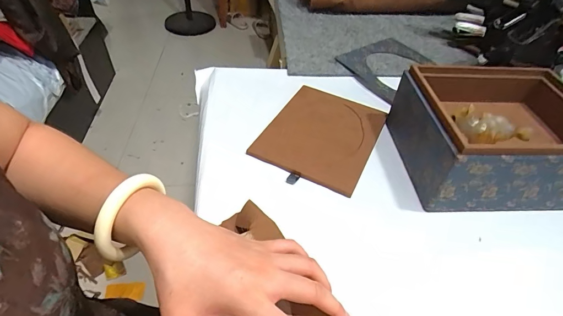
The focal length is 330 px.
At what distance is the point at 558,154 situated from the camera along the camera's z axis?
34.8cm

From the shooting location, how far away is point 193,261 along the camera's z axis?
255 mm

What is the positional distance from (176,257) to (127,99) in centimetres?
187.8

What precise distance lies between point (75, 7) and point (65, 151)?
4.622 feet

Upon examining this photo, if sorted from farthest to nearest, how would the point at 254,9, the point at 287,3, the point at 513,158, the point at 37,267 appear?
the point at 254,9 → the point at 287,3 → the point at 513,158 → the point at 37,267

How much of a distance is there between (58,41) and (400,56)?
1121 mm

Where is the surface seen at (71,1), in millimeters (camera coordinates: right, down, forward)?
(-880, -658, 1396)

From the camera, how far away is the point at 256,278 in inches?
10.12

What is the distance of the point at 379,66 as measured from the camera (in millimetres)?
617

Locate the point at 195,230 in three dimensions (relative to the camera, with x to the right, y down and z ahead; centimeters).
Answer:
(-7.2, 6.0, 27.7)

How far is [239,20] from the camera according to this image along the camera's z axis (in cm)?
242.7

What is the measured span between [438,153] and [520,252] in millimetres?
154

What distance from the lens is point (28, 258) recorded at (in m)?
0.192

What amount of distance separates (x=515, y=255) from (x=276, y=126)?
0.342 metres

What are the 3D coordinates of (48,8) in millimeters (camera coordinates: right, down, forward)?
(-769, -493, 1096)

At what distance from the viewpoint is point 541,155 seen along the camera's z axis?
34.9 cm

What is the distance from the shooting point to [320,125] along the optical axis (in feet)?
1.661

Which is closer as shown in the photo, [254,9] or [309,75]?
[309,75]

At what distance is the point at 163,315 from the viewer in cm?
24.8

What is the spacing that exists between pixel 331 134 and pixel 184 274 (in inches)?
12.14

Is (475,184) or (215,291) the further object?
(475,184)

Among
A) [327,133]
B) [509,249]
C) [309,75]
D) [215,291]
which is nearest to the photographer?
[215,291]
